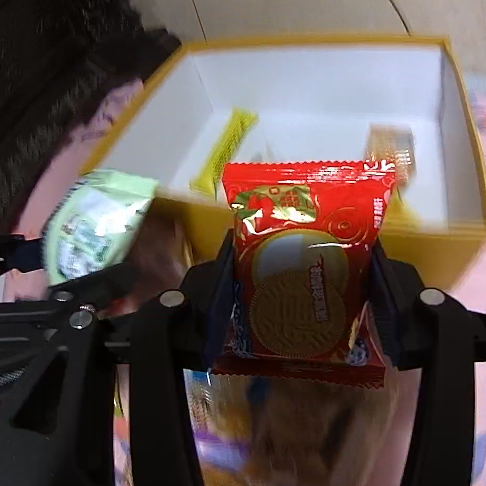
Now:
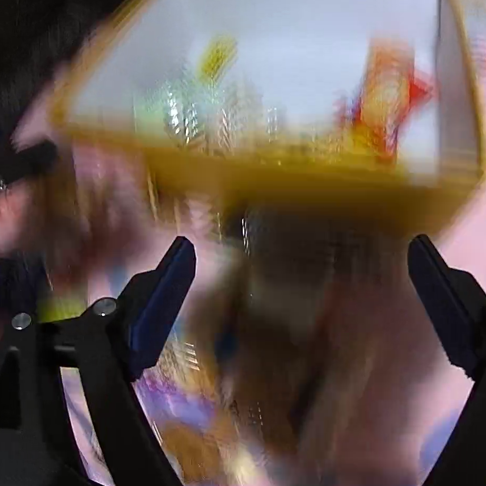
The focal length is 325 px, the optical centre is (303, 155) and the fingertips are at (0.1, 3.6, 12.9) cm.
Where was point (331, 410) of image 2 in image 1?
[360, 446]
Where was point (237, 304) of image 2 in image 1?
[269, 350]
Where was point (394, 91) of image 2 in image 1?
[404, 157]
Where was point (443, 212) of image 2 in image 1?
[455, 264]
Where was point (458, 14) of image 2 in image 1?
[461, 82]
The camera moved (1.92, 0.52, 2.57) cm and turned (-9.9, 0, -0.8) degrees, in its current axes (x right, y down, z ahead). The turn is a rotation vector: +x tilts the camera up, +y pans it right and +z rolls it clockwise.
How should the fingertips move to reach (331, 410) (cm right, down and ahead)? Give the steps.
In image 1: (360, 446)
Lens distortion: too large to triangulate
Estimated depth ≈ 16.7 cm
Right of the camera ≈ 1.9 cm
Down from the camera ≈ 17.1 cm
From the fingertips = (right, down, depth) - fingertips = (1.9, 17.1, 16.7) - (0.1, 3.6, 12.9) = (1.8, 13.5, 3.8) cm
Would closing now pinch that exact spot? no
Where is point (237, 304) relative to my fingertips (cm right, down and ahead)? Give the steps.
In image 1: (269, 350)
Lens distortion: large, but it has little effect on this depth
Without the rotation = (269, 350) rotated by (9.9, 0, 0.8) degrees = (270, 280)
Disparity in x = 270 - 237 = 33 px
Pixels from centre = 270 - 303 = -33 px
Depth = (focal length × move right - pixels from centre × move ahead) / disparity = (325 × 1.92 - (-33) × 2.57) / 33 = (624 - (-84.81)) / 33 = 708.81 / 33 = 21.5 cm
Right of the camera ≈ -4.8 cm
Down from the camera ≈ 10.8 cm
From the fingertips = (right, down, depth) - fingertips = (-4.8, 10.8, 21.5) - (0.1, 3.6, 12.9) = (-4.9, 7.2, 8.6) cm
Would closing now pinch that exact spot? no
